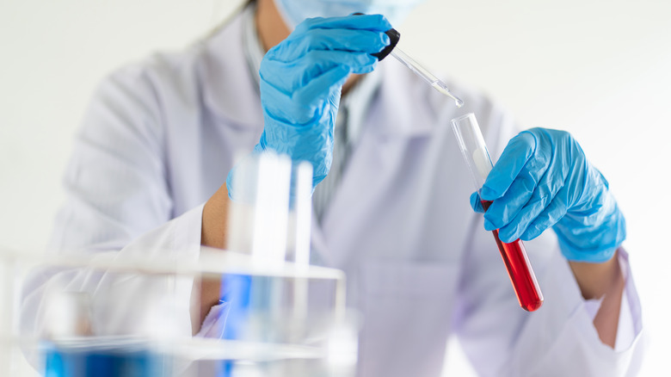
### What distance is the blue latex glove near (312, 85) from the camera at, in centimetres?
62.4 cm

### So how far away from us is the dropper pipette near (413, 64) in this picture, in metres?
0.635 m

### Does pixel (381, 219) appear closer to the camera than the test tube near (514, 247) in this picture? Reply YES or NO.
NO

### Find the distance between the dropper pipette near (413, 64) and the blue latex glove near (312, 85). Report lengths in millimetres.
74 mm

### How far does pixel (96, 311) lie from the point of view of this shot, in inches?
20.1 in

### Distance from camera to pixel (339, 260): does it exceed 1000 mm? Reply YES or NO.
NO

